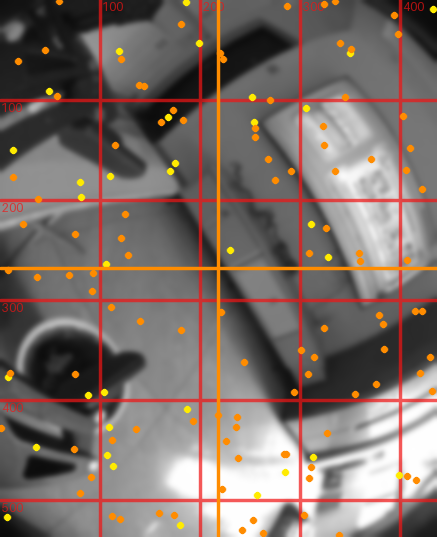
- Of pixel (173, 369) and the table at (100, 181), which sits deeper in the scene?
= pixel (173, 369)
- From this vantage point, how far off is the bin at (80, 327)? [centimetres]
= 37.4
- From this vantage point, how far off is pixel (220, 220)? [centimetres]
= 124.5
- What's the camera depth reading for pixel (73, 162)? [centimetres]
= 29.6
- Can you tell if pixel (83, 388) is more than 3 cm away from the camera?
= Yes.
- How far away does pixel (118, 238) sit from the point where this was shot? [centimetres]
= 89.5
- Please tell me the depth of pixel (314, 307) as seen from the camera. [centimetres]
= 144.4
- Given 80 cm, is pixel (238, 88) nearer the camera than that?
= No.
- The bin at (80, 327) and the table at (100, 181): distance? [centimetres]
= 30.2
